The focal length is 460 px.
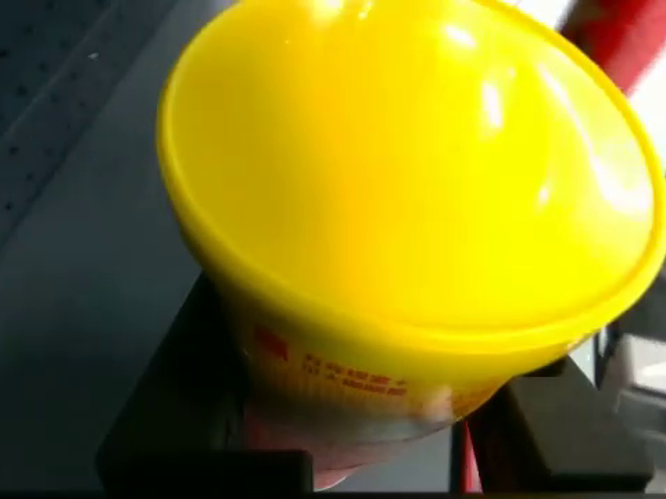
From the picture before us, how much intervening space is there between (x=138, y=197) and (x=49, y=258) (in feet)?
0.225

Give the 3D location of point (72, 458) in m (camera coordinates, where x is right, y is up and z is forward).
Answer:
(-0.129, -0.104, 0.217)

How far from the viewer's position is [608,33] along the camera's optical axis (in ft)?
1.080

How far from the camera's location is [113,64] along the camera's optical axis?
36.4cm

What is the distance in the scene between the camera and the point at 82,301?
0.858ft

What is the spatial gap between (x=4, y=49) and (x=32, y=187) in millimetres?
86

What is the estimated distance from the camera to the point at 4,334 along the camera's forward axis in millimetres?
244

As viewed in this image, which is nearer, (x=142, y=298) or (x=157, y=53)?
(x=142, y=298)

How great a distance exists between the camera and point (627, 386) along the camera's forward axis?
414mm

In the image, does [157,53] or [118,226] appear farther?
[157,53]

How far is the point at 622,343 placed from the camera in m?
0.437

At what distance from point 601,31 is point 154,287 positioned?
351 mm

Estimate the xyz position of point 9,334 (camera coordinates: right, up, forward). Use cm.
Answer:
(-18.1, -4.8, 24.4)

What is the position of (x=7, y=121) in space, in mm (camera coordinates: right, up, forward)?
(-194, 77, 262)

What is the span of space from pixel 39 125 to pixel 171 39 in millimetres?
175

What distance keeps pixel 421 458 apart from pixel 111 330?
7.29 inches

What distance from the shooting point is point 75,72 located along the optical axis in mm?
319

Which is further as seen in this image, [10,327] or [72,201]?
[72,201]

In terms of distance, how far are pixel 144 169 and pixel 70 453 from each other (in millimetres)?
192

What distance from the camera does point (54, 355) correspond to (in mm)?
242

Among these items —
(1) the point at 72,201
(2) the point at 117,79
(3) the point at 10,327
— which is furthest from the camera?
(2) the point at 117,79

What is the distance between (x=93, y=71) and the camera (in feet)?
1.118

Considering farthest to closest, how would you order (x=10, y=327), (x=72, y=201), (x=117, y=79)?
1. (x=117, y=79)
2. (x=72, y=201)
3. (x=10, y=327)
